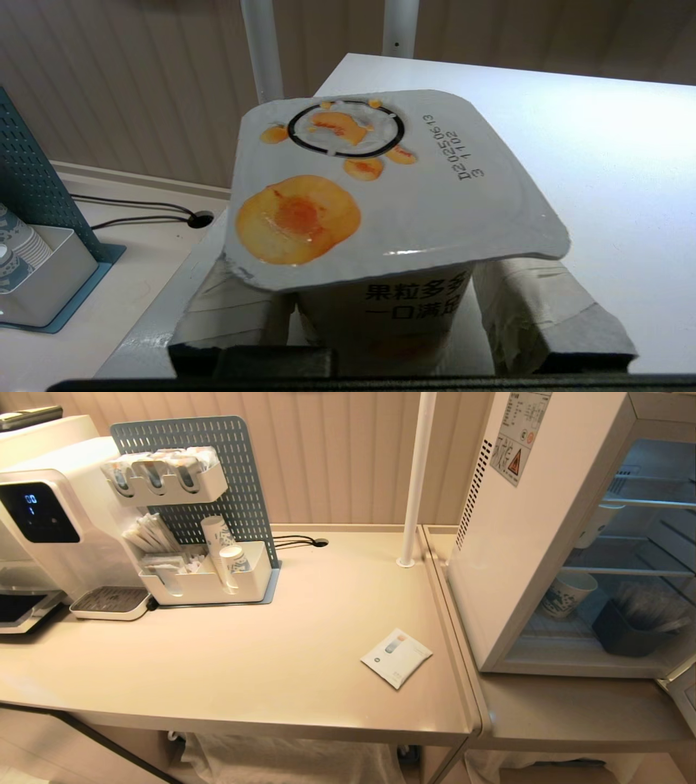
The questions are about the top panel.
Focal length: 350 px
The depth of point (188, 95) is 69cm.
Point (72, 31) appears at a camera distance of 65cm.
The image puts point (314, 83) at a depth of 61cm.
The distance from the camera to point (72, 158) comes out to 89cm.
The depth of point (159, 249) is 74cm.
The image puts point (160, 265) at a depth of 71cm.
